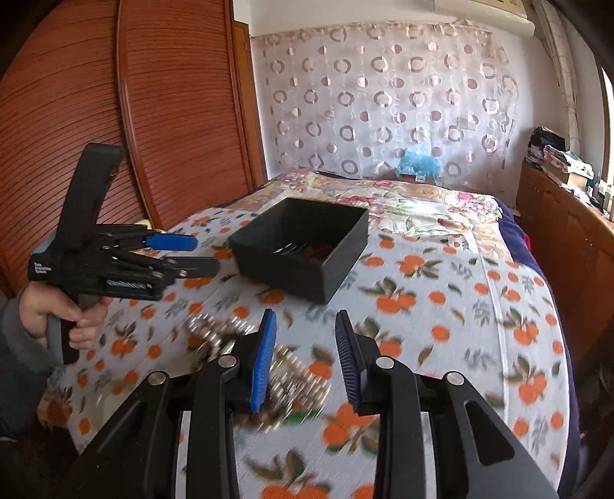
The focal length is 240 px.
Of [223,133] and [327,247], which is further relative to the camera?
[223,133]

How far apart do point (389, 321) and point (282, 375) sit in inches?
4.47

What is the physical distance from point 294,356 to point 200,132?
117.8cm

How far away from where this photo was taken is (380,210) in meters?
1.064

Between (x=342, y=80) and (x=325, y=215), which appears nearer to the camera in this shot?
(x=325, y=215)

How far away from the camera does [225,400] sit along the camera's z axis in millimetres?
61

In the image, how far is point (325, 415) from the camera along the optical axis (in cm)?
15.0

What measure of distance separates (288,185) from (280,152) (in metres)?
1.083

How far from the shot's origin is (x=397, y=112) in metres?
1.587

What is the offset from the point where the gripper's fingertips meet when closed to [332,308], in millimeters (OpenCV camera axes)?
(27, 14, 111)

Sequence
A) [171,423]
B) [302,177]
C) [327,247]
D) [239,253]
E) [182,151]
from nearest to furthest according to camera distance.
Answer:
[171,423] → [239,253] → [327,247] → [182,151] → [302,177]

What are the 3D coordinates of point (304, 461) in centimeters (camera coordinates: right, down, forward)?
(-0.1, 14.2, 12.1)

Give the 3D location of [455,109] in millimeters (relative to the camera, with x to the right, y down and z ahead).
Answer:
(1202, -1198, 1332)

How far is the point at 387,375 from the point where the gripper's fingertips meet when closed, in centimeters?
6.5

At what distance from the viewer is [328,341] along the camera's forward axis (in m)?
0.208

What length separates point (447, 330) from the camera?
0.194m

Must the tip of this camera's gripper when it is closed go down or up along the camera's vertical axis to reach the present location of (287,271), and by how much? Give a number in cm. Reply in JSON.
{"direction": "up", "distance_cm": 2.4}

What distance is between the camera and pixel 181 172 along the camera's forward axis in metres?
0.945

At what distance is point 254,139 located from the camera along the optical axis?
6.829 ft

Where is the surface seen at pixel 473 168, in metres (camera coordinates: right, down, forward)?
(1.403, -0.756, 1.508)

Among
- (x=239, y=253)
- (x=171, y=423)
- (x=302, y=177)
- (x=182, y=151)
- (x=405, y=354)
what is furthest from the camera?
(x=302, y=177)

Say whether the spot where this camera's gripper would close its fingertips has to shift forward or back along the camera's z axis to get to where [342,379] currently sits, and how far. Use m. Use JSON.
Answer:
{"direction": "forward", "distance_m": 0.045}

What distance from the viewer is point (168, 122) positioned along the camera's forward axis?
790mm

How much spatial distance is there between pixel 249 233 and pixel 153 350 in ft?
0.612

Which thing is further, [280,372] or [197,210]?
[197,210]

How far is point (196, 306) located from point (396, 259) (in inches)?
10.19

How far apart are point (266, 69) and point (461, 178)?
205.4cm
